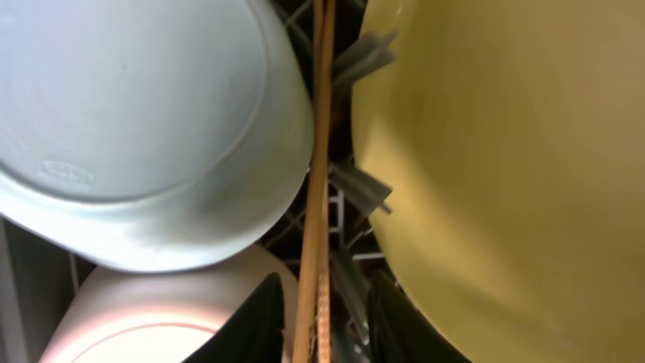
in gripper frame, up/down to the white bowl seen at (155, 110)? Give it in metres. 0.051 meters up.
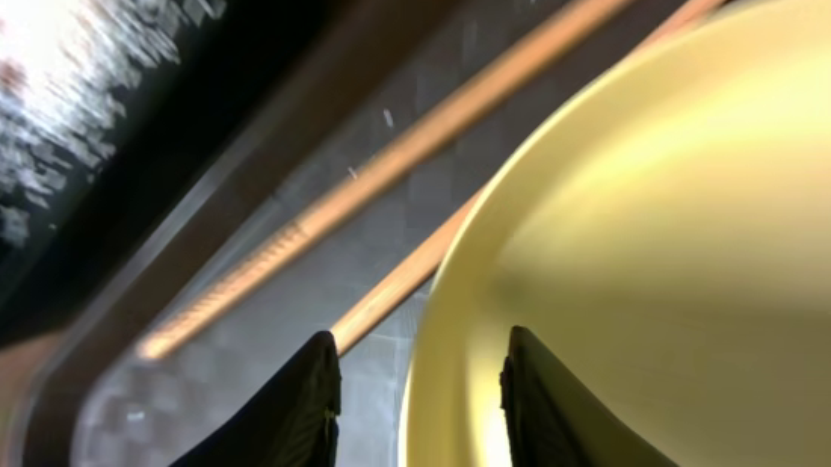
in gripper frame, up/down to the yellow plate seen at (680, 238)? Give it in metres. 0.017 meters up.
